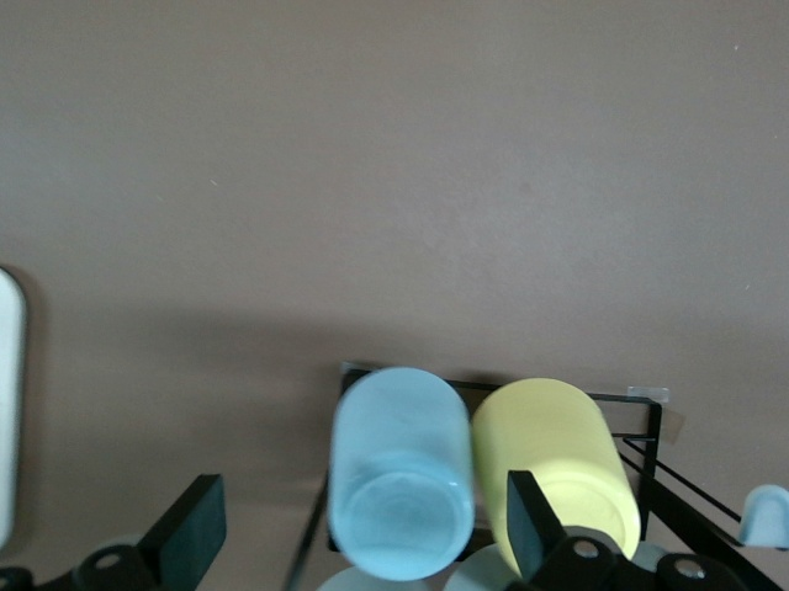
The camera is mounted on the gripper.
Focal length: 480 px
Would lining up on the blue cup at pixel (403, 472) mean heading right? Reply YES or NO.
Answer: YES
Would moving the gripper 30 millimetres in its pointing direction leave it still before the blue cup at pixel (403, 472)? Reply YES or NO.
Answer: NO
